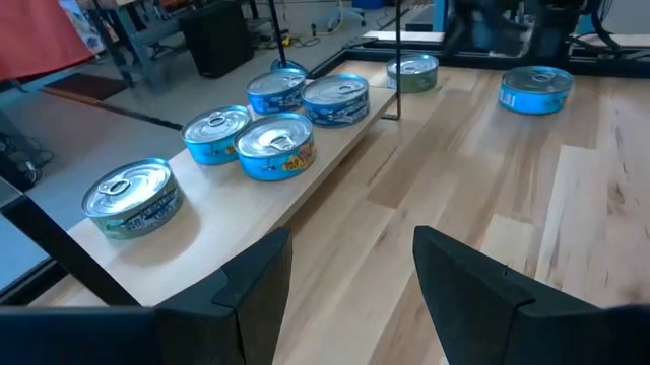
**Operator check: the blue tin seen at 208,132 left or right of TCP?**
Left for the blue tin seen at 208,132.

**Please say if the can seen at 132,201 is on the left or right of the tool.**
Pretty sure it's left.

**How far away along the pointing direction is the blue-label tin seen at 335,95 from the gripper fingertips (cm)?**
I'd say 32.0 cm.

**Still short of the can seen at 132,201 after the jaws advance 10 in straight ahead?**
no

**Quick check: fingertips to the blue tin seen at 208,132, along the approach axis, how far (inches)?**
The blue tin seen at 208,132 is 11.2 in ahead.

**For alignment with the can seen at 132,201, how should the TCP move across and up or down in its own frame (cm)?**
Go 18.7 cm left and 5.9 cm down.

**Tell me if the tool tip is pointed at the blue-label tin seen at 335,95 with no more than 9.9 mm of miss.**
no

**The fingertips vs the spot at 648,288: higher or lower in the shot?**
In the shot, the fingertips appear higher than the spot at 648,288.

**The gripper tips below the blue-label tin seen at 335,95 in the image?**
Yes.

